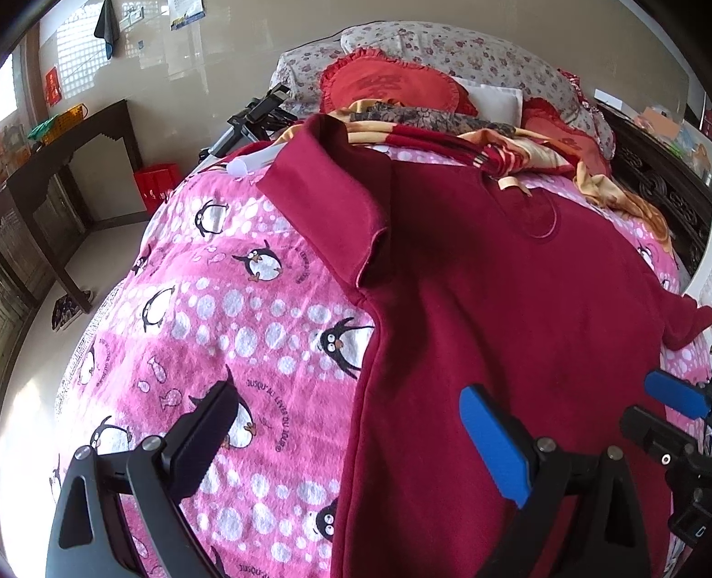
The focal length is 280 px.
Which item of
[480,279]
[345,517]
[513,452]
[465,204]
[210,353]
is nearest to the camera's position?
[513,452]

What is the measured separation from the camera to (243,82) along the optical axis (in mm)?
922

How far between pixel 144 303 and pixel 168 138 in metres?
1.40

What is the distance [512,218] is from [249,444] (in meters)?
0.32

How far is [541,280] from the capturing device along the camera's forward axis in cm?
23.8

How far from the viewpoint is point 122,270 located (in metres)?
1.08

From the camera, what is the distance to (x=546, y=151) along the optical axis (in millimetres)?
373

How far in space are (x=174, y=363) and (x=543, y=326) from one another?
317 millimetres

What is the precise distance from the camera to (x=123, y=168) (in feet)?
3.69

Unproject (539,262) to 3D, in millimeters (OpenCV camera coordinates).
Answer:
(193, -31, 248)

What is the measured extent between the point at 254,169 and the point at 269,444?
1.079 feet

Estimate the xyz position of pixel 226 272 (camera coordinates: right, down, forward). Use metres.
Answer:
(-0.117, -0.016, 0.235)

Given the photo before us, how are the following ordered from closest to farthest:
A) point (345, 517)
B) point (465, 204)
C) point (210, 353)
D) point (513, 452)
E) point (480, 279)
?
1. point (513, 452)
2. point (345, 517)
3. point (210, 353)
4. point (480, 279)
5. point (465, 204)

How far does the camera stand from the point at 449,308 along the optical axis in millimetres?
225

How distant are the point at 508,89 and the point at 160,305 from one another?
1.02 metres

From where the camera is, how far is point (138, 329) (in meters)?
0.20

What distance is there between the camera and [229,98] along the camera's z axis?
38.22 inches

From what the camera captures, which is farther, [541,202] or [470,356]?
[541,202]

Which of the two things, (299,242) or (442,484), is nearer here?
(442,484)

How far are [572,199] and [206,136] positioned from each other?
1.46 m

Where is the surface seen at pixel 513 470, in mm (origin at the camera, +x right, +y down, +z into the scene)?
(48, 54, 61)

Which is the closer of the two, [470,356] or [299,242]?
[470,356]

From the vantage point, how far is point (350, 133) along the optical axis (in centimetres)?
34.5
